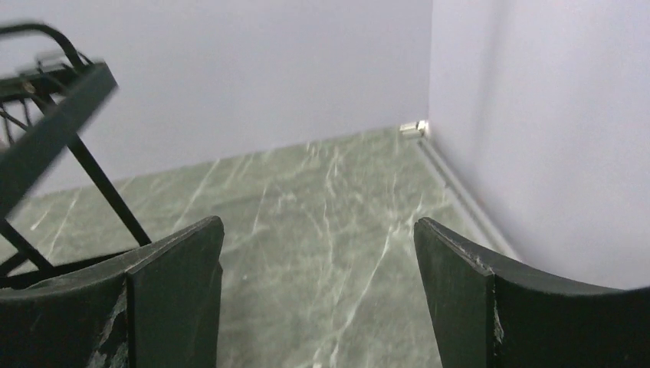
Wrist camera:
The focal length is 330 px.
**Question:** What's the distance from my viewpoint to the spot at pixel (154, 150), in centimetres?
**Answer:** approximately 56.7 centimetres

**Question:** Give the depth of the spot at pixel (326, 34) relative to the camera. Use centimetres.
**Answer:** approximately 49.9 centimetres

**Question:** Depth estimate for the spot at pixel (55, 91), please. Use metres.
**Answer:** approximately 0.228 metres

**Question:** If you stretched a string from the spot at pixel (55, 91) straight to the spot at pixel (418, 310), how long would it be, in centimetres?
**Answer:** approximately 34.4 centimetres

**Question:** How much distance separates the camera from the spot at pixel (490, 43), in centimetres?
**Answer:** approximately 37.2 centimetres

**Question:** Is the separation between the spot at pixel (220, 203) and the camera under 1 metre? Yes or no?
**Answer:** yes

